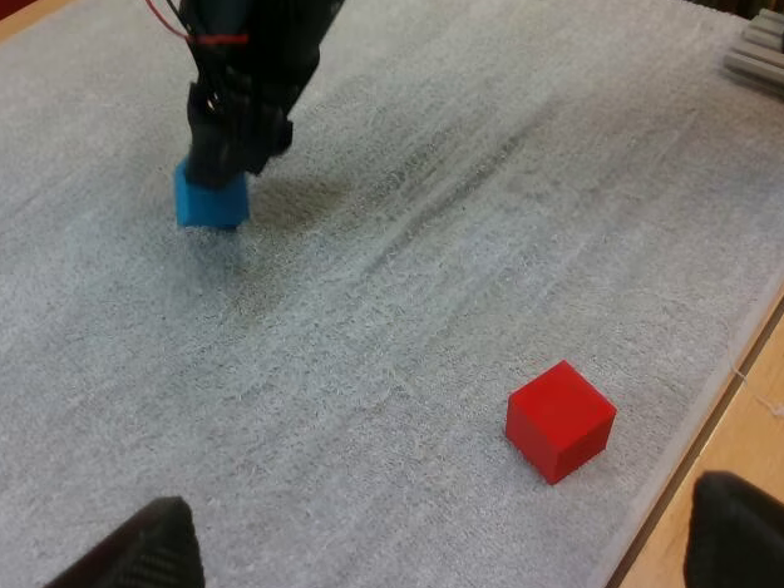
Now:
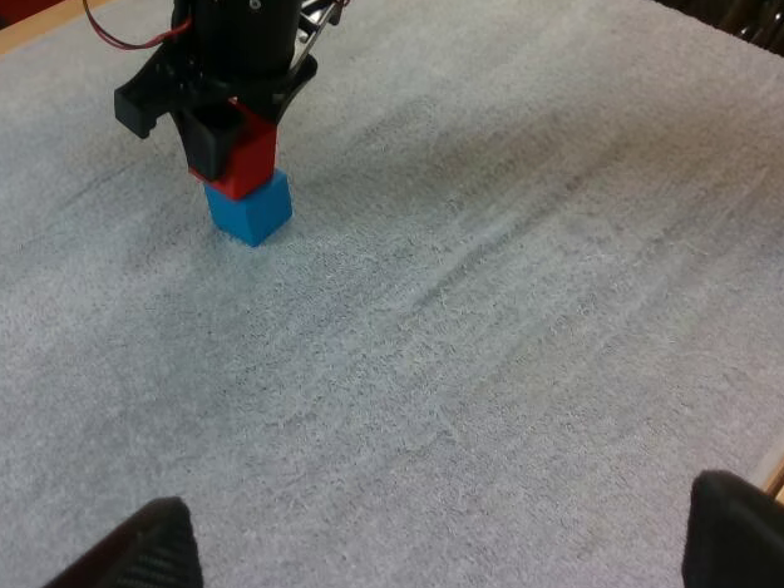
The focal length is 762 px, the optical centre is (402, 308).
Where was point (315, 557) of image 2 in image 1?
[280, 517]
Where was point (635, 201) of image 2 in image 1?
[570, 155]
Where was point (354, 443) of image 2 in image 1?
[311, 407]
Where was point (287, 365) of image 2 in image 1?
[242, 341]
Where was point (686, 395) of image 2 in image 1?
[629, 330]
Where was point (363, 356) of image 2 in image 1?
[315, 326]
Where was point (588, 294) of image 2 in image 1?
[530, 246]
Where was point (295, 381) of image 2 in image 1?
[250, 356]
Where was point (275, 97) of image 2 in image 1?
moved
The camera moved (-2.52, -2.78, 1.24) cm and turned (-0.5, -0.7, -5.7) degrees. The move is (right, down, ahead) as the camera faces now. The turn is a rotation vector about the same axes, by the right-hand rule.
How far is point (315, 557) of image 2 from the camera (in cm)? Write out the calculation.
Same point in image 1: (280, 517)
Lens distortion: small
With the camera's turn undone = (280, 517) rotated by (0.5, 0.7, 5.7) degrees = (270, 497)
Disparity in y = 497 − 557 = -60 px
Pixels from centre = 497 − 308 = 189 px
Depth = (focal length × move down − pixels from centre × move ahead) ÷ disparity = (762 × (-2.78) − 189 × 1.24) ÷ (-60) = (-2118.36 − 234.36) ÷ (-60) = -2352.72 ÷ (-60) = 39.2 cm
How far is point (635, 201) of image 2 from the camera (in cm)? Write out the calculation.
Same point in image 1: (570, 155)
Lens distortion: small
With the camera's turn undone = (570, 155) rotated by (0.5, 0.7, 5.7) degrees = (595, 166)
Disparity in x = 595 − 635 = -40 px
Pixels from centre = 595 − 402 = 193 px
Depth = (focal length × move right − pixels from centre × move ahead) ÷ disparity = (762 × (-2.52) − 193 × 1.24) ÷ (-40) = (-1920.24 − 239.32) ÷ (-40) = -2159.56 ÷ (-40) = 54.0 cm
